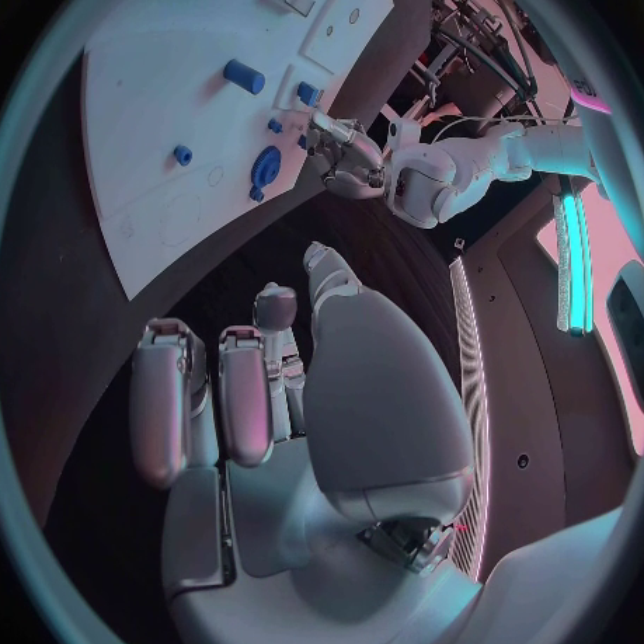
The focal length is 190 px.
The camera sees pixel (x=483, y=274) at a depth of 1.8 m.
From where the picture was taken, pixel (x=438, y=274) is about 1.8 m away.
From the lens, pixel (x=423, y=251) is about 1.7 m away.
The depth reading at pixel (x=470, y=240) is 2.2 m.
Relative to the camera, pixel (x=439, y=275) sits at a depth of 1.8 m.
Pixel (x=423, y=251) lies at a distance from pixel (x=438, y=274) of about 0.3 m.
